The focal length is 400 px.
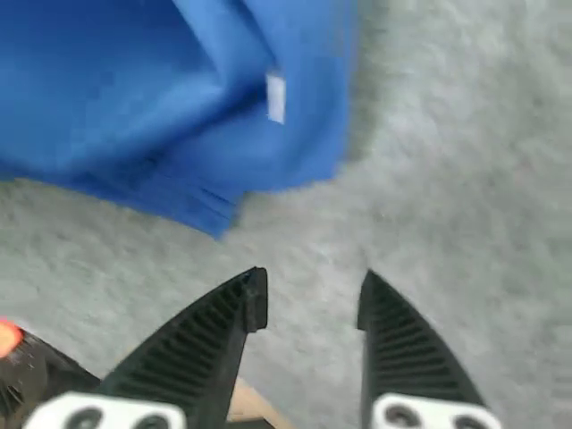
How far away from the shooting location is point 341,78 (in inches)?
6.66

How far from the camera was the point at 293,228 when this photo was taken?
194 mm

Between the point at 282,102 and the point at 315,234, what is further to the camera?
the point at 315,234

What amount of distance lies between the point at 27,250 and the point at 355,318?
0.538 ft

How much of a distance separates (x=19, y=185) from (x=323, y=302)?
0.153 meters

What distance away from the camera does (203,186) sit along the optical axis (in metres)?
0.188

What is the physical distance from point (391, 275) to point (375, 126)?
75mm

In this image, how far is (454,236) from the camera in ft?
0.641

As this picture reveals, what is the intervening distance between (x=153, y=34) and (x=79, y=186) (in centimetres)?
7.5

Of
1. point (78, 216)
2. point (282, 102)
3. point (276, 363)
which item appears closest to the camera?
point (282, 102)

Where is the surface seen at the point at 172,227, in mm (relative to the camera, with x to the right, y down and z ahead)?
(-59, 6, 194)

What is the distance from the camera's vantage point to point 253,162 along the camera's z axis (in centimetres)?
17.9

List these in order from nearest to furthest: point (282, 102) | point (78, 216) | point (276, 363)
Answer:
point (282, 102)
point (78, 216)
point (276, 363)

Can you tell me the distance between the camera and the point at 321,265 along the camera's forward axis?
20.1cm

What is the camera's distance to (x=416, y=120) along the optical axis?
7.00 inches

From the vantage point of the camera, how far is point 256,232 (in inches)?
7.69

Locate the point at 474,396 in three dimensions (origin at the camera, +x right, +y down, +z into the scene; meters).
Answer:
(0.035, 0.036, 0.079)

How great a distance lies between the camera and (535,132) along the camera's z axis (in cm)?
17.9

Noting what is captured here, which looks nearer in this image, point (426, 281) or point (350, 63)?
point (350, 63)

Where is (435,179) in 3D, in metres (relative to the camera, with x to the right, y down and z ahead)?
(0.065, -0.016, 0.186)

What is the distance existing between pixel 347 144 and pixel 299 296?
0.264 ft

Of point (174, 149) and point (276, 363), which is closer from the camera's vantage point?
point (174, 149)

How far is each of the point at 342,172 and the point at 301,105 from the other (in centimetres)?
3.8
